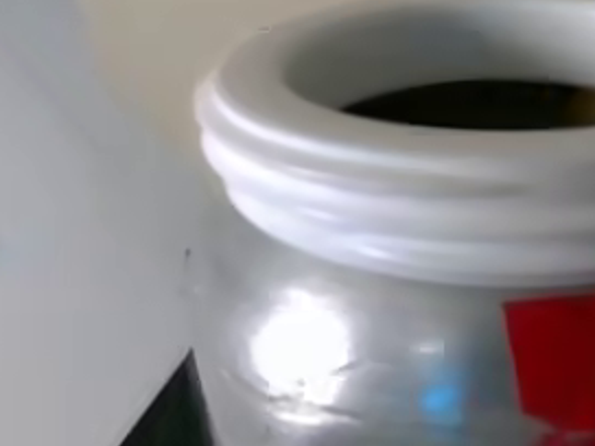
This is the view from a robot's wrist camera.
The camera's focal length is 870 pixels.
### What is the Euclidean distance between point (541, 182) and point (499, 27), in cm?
around 4.3 cm

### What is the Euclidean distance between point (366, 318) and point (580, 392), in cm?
around 1.8 cm

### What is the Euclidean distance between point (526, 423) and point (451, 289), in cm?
around 1.2 cm

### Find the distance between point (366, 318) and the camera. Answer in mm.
around 69 mm

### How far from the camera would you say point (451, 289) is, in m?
around 0.067 m

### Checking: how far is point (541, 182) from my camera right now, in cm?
around 6.2 cm

